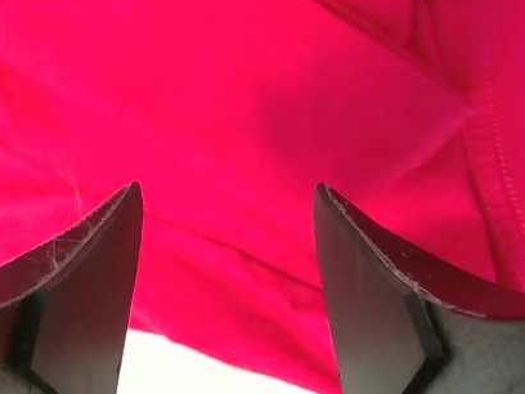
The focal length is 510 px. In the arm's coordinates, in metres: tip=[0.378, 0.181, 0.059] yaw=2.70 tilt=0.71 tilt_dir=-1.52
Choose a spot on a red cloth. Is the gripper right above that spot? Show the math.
Red cloth: at (228, 17)
Where the gripper would land: (264, 164)
Gap right in the image ≈ -0.013 m
Gap up in the image ≈ 0.051 m
Image right, in the arm's axes = (cos(yaw), sin(yaw)) = (cos(2.70), sin(2.70)) = (-0.904, 0.427)
Image up, in the arm's axes = (-sin(yaw), cos(yaw)) = (-0.427, -0.904)
Move = gap right × image right + gap up × image up = -0.013 × (-0.904, 0.427) + 0.051 × (-0.427, -0.904) = (-0.010, -0.052) m
New position = tip + move = (0.378, 0.181) + (-0.010, -0.052) = (0.368, 0.129) m
Length of the move = √((-0.010)² + (-0.052)²) = 0.053 m
Lined up (within 0.02 m)? 0.053 ≥ 0.02, so no
